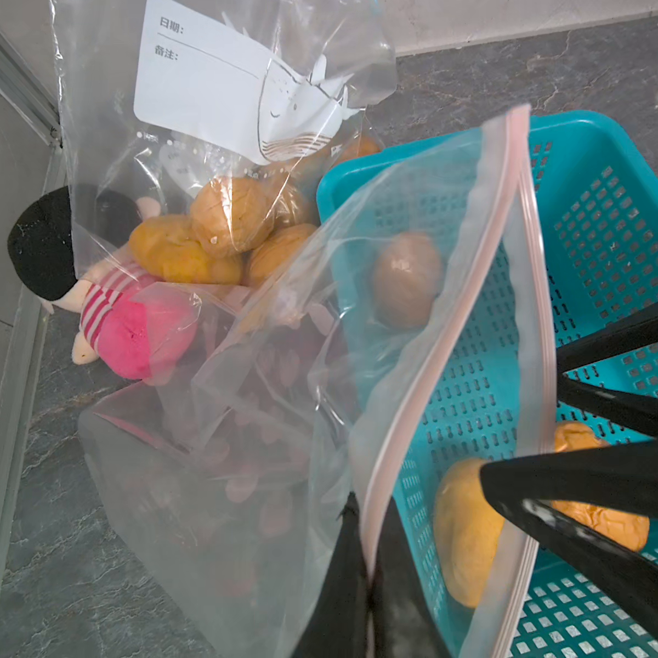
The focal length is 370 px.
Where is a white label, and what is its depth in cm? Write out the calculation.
Location: (217, 90)
Opposite edges: (219, 146), (257, 43)
Size in pixels = √((257 − 219)² + (146 − 43)²) = 110 px
True size ≈ 7.4 cm
Distance from the camera = focal length × true size / size in pixels = 370 × 7.4 / 110 = 24.9 cm
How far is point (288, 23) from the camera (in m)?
0.285
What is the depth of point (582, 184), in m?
0.337
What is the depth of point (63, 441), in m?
0.331
